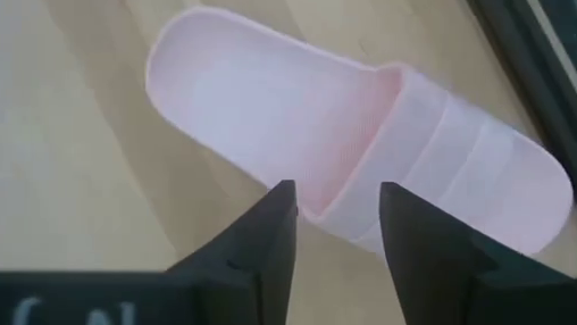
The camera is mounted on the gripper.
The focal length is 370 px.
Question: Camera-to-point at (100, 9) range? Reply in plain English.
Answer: 9.3 inches or so.

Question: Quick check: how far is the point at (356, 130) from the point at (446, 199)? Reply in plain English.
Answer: They're about 2.4 inches apart.

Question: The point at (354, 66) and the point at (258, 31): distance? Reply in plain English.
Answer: Roughly 2.4 inches in a straight line.

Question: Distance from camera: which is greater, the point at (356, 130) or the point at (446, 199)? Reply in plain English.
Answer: The point at (356, 130) sits farther back.

